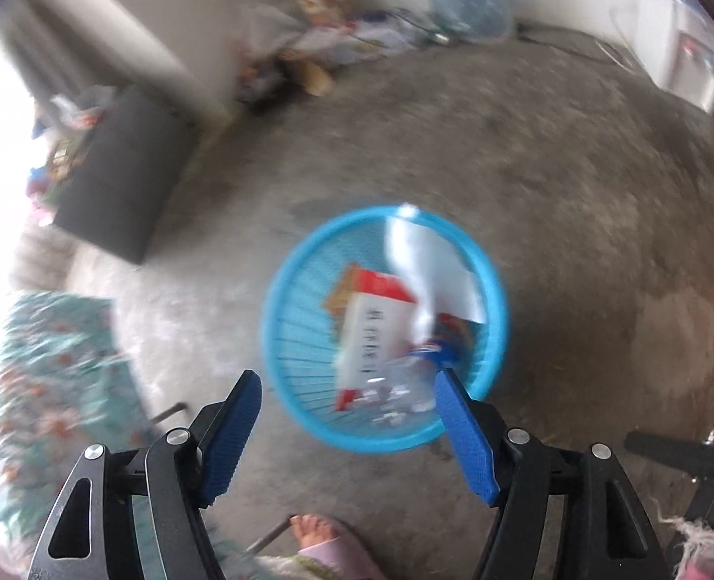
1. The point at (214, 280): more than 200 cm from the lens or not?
No
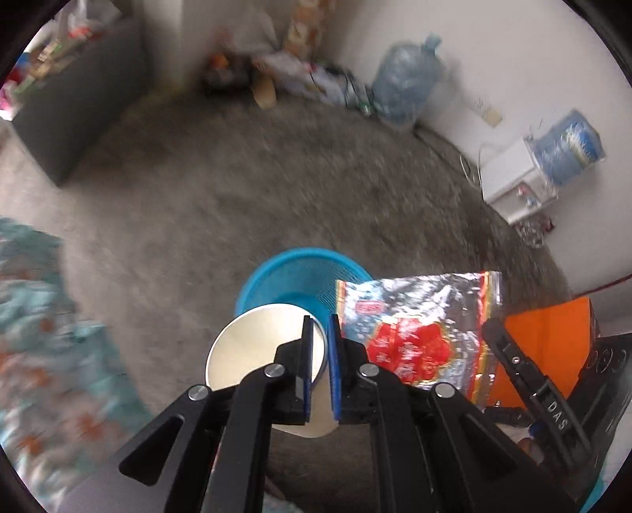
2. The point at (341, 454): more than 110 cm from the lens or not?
No
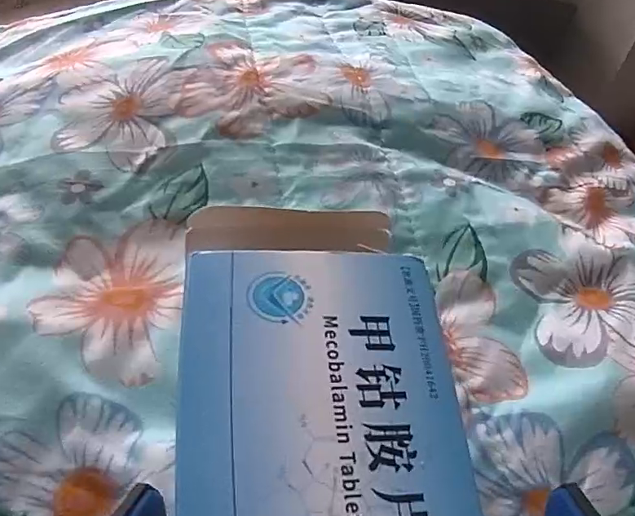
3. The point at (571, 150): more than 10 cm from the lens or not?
Yes
